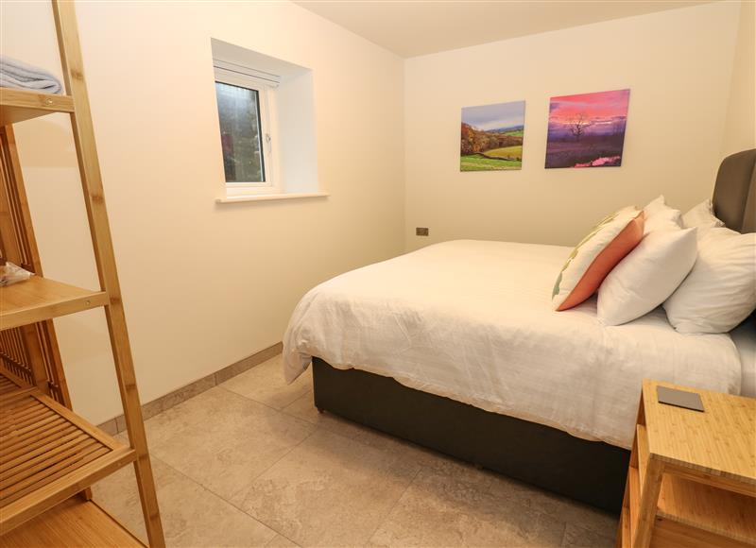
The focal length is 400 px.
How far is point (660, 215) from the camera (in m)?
1.628
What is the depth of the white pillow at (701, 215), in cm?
202.0
